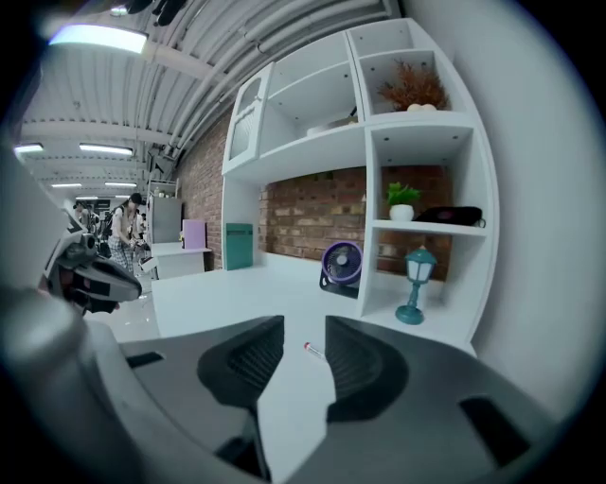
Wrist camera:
Would you say pixel (296, 180) lies more than 300 mm from where the camera is?
[A] No
[B] Yes
B

Camera-wise, pixel (282, 153) or pixel (264, 190), which is closer?
[A] pixel (264, 190)
[B] pixel (282, 153)
B

Of pixel (410, 308) and pixel (354, 287), which is a longer way from the camera?
[A] pixel (354, 287)
[B] pixel (410, 308)
A

Looking at this photo, what's the depth of pixel (400, 196)?
[A] 608 mm
[B] 298 mm
B

What distance separates pixel (395, 253) from the camera?
[A] 543 mm
[B] 809 mm
[C] 245 mm
[D] 365 mm
A

Estimate how far pixel (354, 287) lies from pixel (296, 180) in the physical scene.
[A] 430 mm
[B] 644 mm
B

Estimate, in the real 3D scene, the distance from pixel (395, 253) to pixel (400, 196).
[A] 481 mm
[B] 327 mm
B

